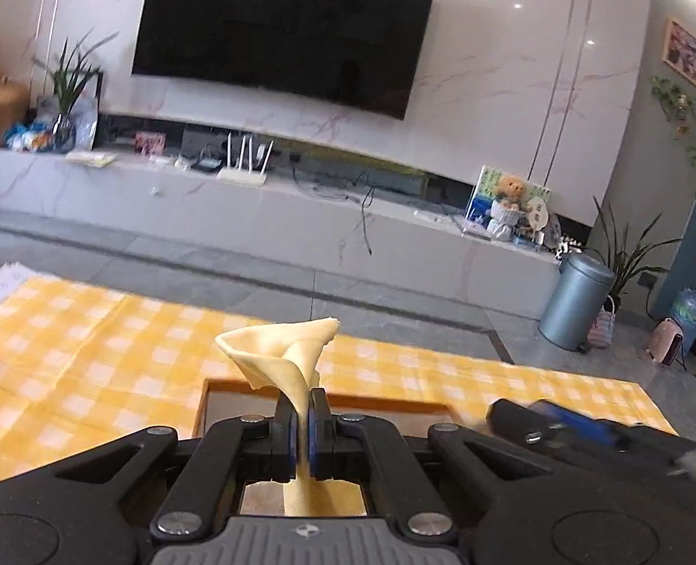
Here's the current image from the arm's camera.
Q1. Say the depth of the dark television @ (282, 25).
A1. approx. 1.47 m

Q2. depth from camera for the low console @ (248, 202)
A2. approx. 1.64 m

Q3. Which would the camera see as farther away: the point at (204, 374) or the point at (286, 270)?
A3. the point at (286, 270)

Q4. Next, the distance between the marble wall @ (505, 43) and the point at (204, 374).
A4. approx. 1.87 m

